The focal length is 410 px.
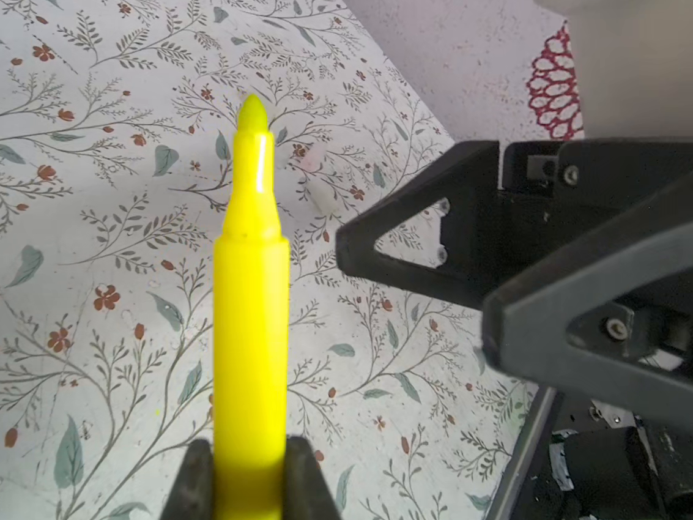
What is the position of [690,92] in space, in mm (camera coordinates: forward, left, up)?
(137, -93, 45)

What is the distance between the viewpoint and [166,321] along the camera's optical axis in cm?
25.8

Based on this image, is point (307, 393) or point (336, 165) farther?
point (336, 165)

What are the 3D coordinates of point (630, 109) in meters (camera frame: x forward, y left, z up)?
(0.150, -0.086, 0.045)

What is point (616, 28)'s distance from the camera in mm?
141

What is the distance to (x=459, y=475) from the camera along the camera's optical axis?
14.49 inches

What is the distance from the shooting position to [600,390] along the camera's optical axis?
0.359ft

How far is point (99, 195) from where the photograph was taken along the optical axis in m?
0.260

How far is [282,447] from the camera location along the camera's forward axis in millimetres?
87

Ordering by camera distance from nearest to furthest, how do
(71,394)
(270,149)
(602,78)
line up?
(270,149), (602,78), (71,394)

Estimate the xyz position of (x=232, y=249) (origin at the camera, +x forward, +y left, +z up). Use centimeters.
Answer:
(7.7, 2.2, 0.2)

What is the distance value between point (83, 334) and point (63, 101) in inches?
6.81

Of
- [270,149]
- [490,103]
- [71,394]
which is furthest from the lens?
[490,103]

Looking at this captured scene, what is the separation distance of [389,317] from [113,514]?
259 millimetres

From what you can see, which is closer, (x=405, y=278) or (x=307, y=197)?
(x=405, y=278)

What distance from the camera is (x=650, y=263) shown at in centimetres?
10.2

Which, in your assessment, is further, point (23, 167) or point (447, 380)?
point (447, 380)

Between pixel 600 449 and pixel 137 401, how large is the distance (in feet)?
1.246

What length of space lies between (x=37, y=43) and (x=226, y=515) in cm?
36.6

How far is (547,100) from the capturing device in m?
0.616

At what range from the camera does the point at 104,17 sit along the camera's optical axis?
1.075 ft

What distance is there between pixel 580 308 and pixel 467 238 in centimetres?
8.7

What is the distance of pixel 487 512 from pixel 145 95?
16.67 inches
